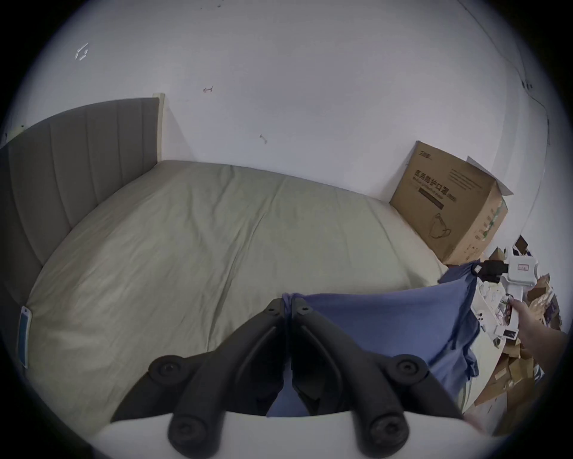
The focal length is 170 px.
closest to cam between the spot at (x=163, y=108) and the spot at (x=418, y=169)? the spot at (x=163, y=108)
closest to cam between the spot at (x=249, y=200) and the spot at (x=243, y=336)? the spot at (x=243, y=336)
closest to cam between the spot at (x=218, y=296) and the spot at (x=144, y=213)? the spot at (x=218, y=296)
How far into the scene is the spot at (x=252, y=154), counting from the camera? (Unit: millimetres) approximately 819 mm
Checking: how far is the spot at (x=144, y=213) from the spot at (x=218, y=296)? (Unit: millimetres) approximately 351 mm
